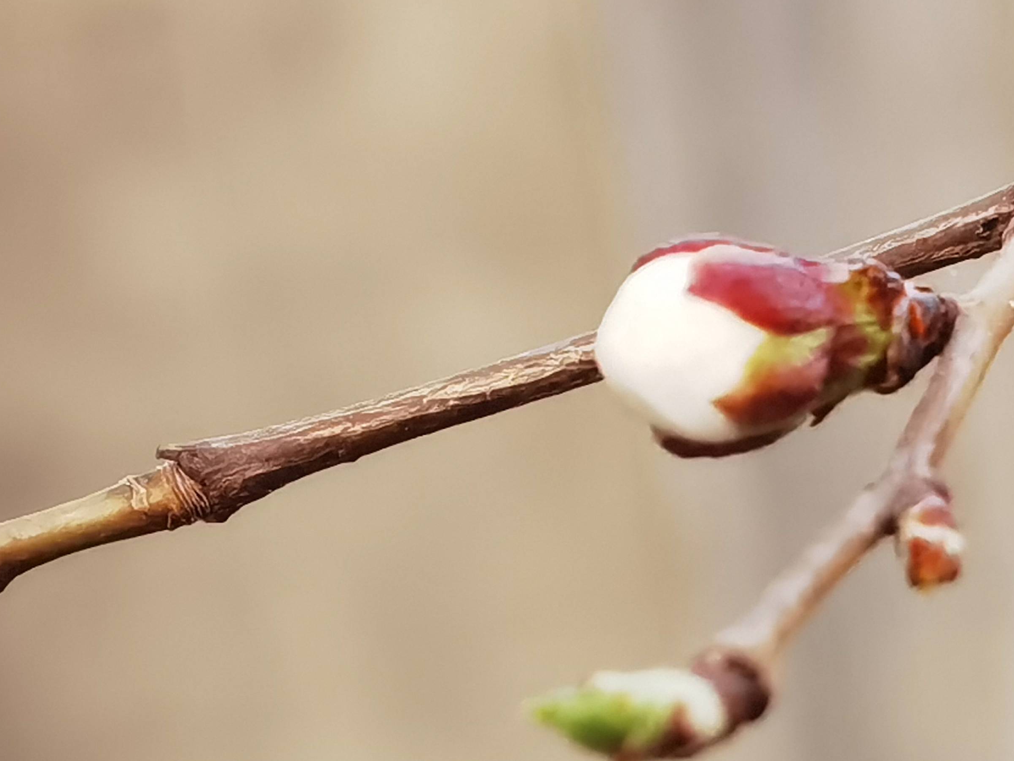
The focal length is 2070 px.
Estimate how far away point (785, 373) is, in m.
0.08
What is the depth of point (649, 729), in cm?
5.8
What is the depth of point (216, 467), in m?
0.10
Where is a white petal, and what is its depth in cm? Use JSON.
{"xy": [674, 351], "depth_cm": 7.9}
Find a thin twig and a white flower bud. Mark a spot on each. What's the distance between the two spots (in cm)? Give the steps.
Thin twig: at (917, 437), depth ≈ 6.9 cm
White flower bud: at (757, 338), depth ≈ 7.9 cm
Gap in the image plane ≈ 0.7 cm
Depth gap = 7.9 - 6.9 = 1.0 cm
Distance = √(gap in the image plane² + depth gap²) = √(0.7² + 1.0²) = 1.2 cm
